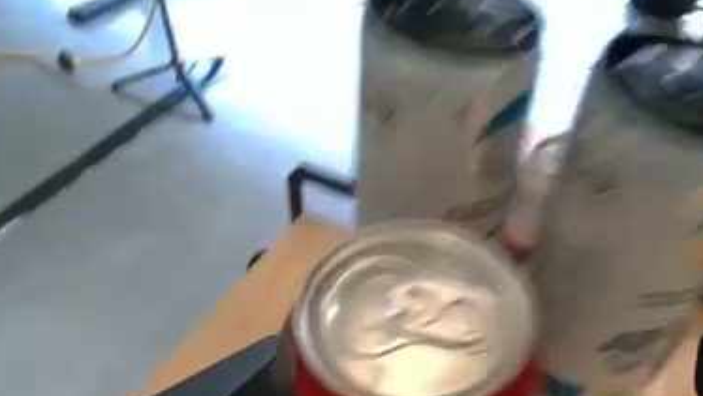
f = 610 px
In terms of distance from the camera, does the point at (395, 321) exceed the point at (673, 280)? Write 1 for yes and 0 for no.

0

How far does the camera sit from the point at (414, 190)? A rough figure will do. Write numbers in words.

one hundred eighty-two millimetres

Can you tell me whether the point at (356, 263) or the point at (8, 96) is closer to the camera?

the point at (356, 263)

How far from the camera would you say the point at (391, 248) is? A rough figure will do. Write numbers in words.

one hundred fifty-one millimetres

